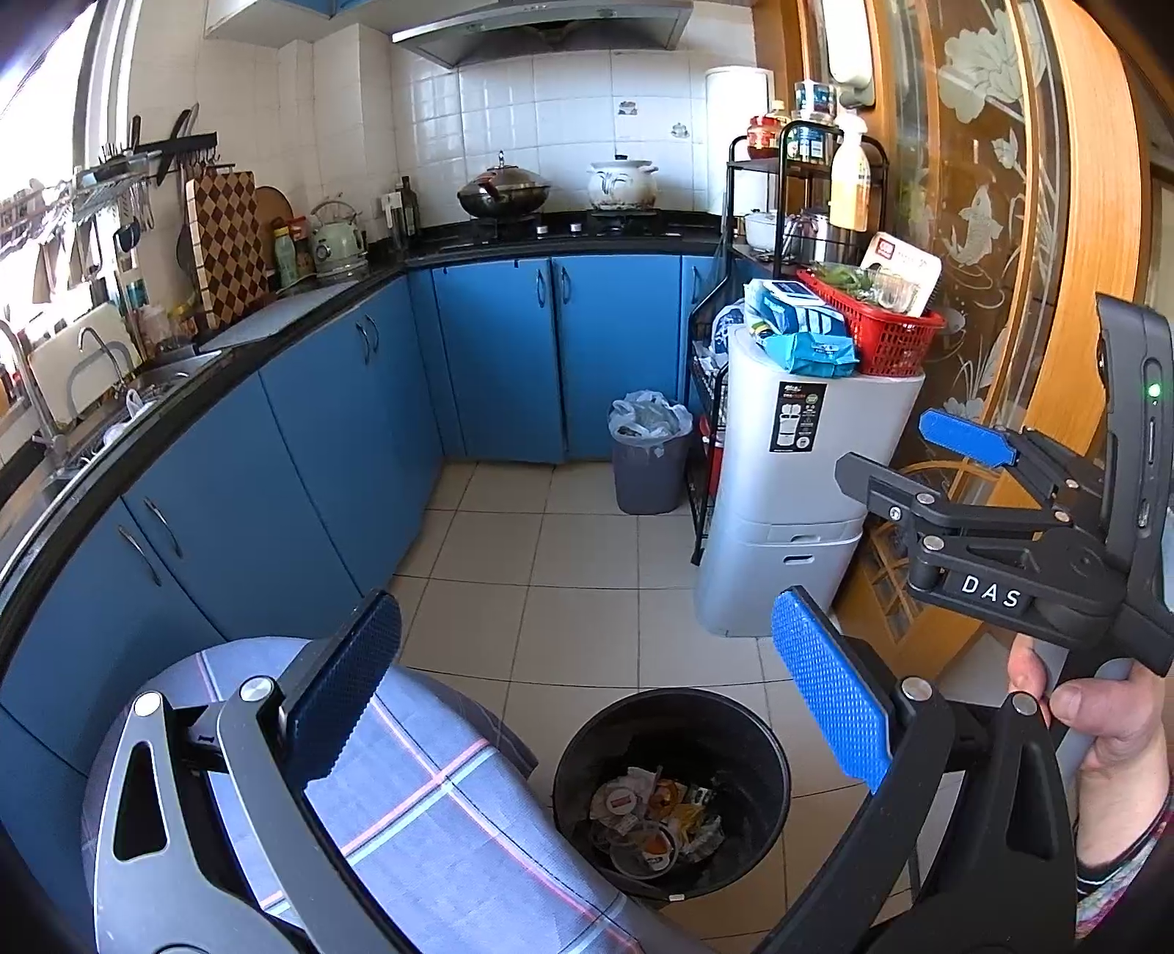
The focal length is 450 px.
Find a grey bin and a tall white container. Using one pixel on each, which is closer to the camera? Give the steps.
Grey bin: at (650, 481), depth ≈ 131.6 cm
Tall white container: at (739, 100), depth ≈ 114.2 cm
Depths: 114.2 < 131.6
Closer to the camera: tall white container
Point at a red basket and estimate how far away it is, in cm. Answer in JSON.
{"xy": [890, 343], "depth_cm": 55.8}
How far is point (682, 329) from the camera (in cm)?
128.8
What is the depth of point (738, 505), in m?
0.834
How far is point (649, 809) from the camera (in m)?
0.466
